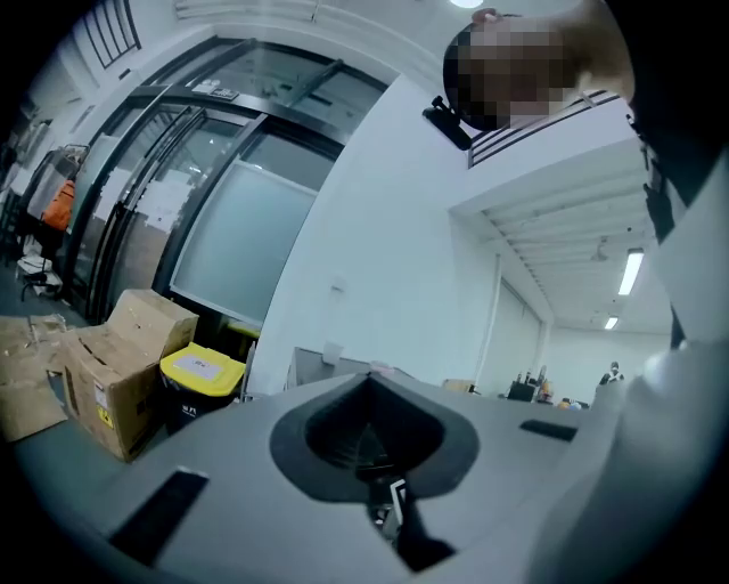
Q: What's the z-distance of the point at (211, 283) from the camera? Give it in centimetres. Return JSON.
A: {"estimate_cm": 107.1}
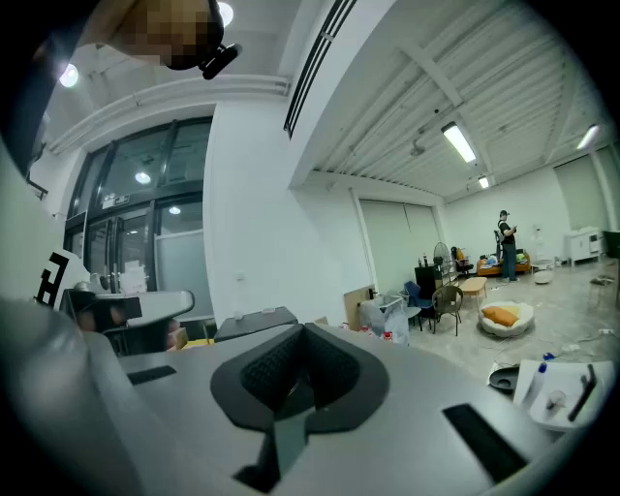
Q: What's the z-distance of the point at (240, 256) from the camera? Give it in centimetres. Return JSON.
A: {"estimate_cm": 165.3}
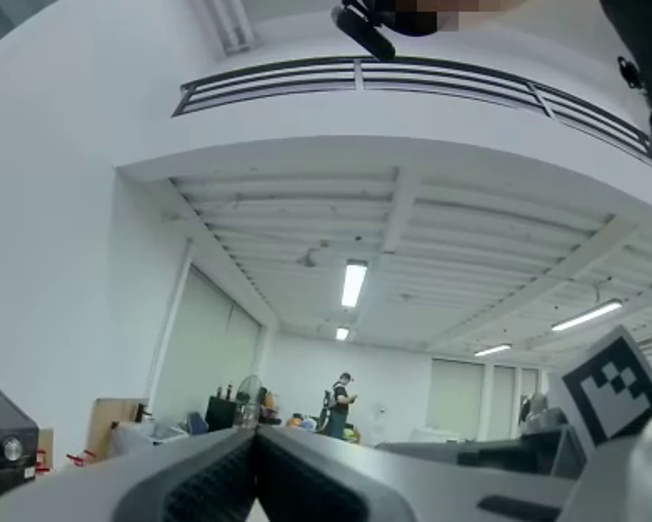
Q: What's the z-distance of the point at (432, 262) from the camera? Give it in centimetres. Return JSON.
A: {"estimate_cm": 276.4}
